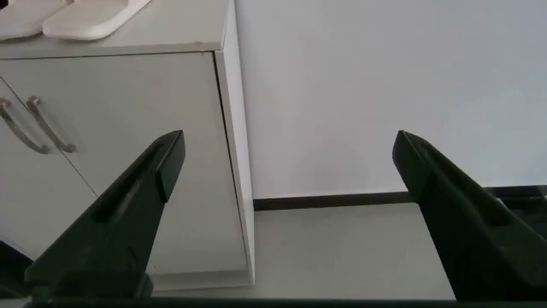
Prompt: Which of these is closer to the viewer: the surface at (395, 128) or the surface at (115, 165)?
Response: The surface at (115, 165).

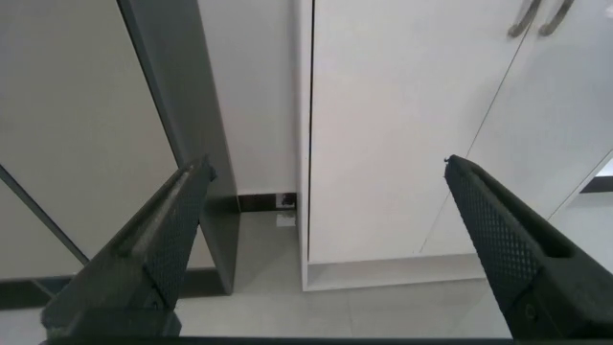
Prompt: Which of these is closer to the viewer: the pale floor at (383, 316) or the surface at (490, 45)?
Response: The surface at (490, 45).

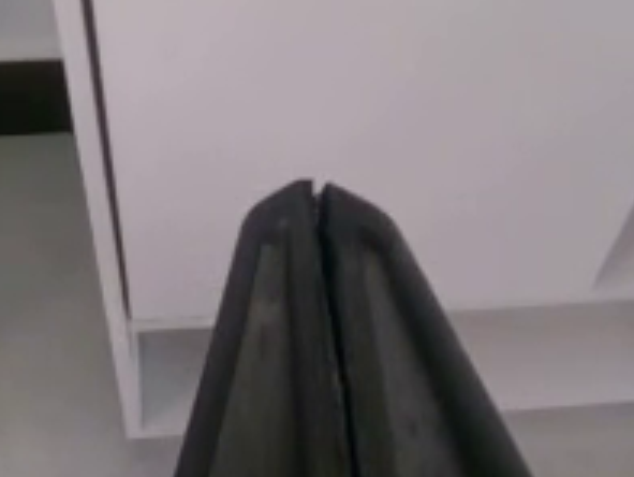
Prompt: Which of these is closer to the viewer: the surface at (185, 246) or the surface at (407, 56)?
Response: The surface at (407, 56).

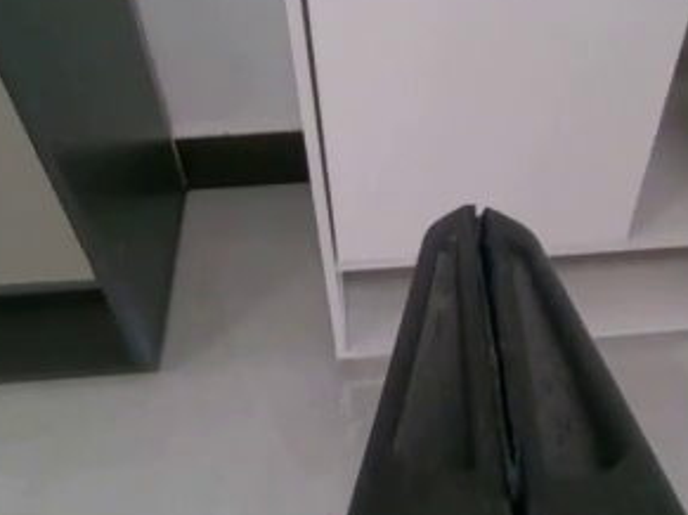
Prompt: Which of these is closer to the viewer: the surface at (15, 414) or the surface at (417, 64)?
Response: The surface at (417, 64).

